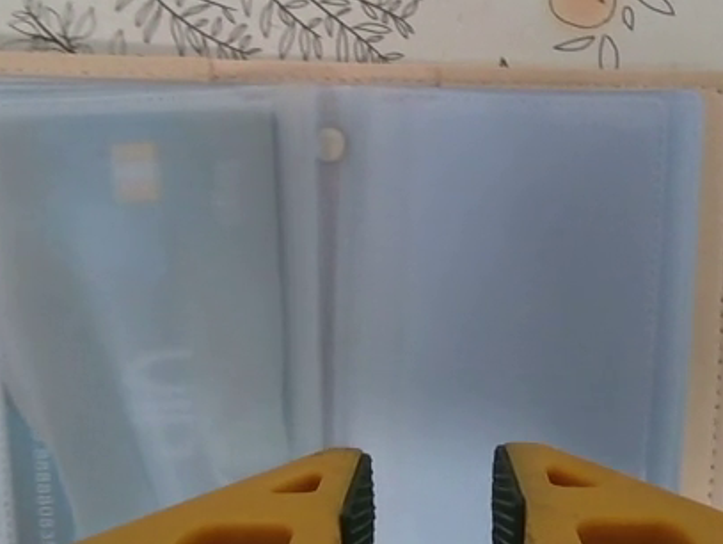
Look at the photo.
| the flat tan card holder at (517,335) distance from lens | 13.6 centimeters |
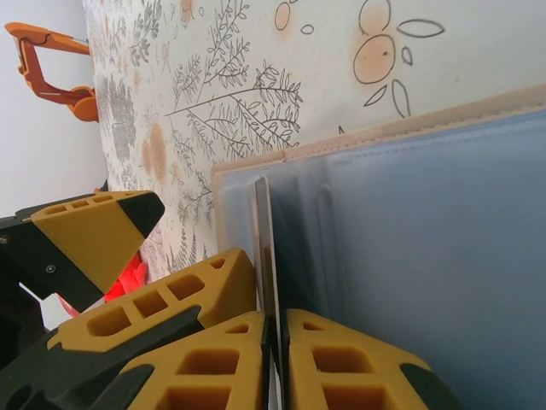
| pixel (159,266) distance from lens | 31.6 centimeters |
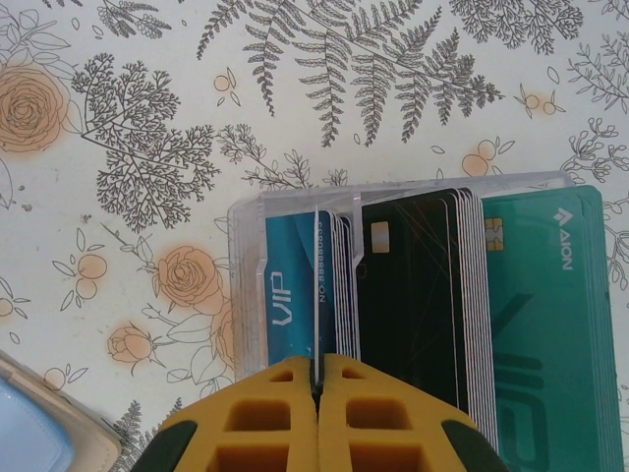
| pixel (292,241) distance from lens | 13.6 centimeters |
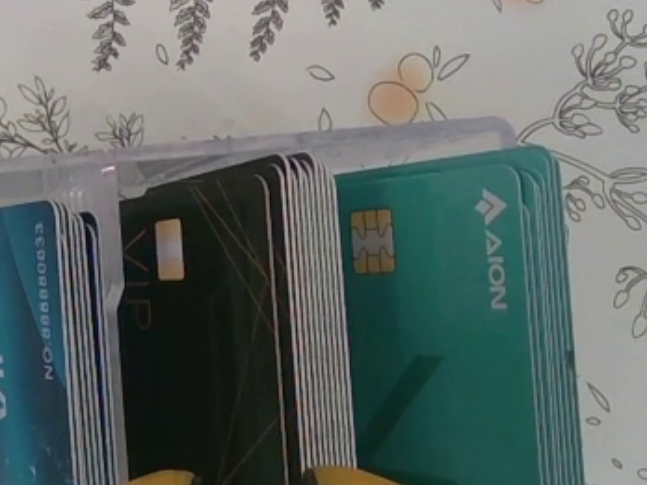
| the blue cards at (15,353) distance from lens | 12.6 centimeters |
